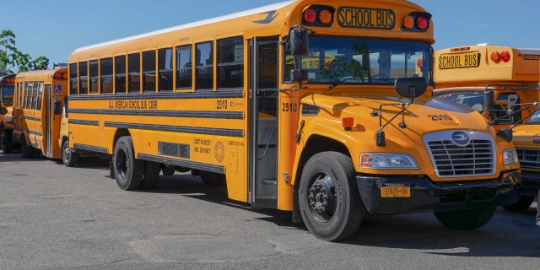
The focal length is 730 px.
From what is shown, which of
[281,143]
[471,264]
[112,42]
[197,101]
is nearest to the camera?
[471,264]

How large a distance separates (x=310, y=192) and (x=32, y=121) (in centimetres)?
1327

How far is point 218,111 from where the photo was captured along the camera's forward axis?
9172mm

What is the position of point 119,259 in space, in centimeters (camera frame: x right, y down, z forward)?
(-136, 112, 654)

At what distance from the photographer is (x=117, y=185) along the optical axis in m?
12.8

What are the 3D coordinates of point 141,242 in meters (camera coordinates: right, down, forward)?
(-1.30, 1.09, 7.35)

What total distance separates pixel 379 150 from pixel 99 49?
7.79 metres

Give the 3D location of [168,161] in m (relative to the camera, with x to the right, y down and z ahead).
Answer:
(-1.49, 0.39, 10.60)

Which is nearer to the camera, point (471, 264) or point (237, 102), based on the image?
point (471, 264)

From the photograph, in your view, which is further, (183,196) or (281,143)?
(183,196)

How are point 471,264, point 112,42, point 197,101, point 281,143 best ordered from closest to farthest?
1. point 471,264
2. point 281,143
3. point 197,101
4. point 112,42

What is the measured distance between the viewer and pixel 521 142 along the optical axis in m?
9.28

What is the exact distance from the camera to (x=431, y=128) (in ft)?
22.5

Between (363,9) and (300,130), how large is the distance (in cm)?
159

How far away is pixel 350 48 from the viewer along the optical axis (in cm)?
802

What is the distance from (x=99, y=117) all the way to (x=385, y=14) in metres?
6.53

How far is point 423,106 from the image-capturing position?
24.7 feet

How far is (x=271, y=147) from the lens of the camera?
8.28 meters

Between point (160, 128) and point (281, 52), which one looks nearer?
point (281, 52)

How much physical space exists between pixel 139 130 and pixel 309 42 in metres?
4.52

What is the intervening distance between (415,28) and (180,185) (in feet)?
20.0

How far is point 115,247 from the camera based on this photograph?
7.08m

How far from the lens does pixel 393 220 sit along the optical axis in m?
8.94
